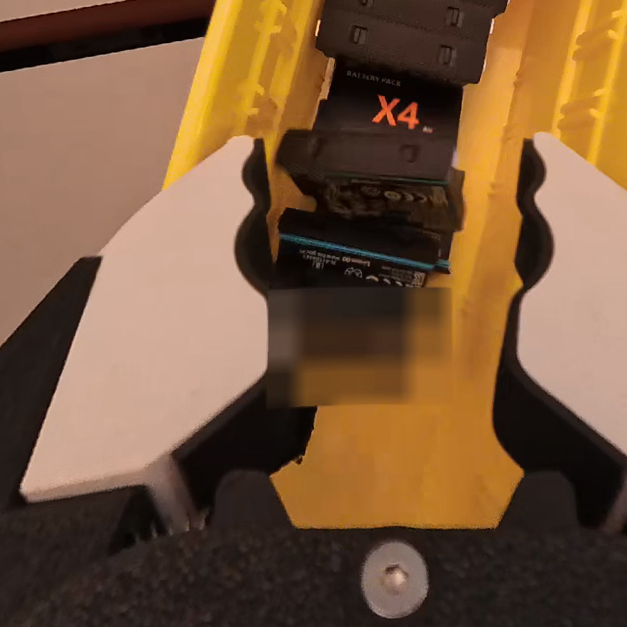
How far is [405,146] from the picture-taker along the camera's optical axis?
14.2cm

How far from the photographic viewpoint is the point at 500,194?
0.203 metres

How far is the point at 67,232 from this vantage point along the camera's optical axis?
235mm

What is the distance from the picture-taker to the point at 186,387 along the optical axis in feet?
0.254

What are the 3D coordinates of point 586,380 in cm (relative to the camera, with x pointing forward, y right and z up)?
(7.1, 3.4, -0.8)

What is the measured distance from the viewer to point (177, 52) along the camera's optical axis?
218 millimetres

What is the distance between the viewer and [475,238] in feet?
0.711

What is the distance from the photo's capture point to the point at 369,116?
0.197 meters

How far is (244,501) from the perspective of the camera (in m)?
0.066

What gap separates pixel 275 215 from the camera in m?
0.195
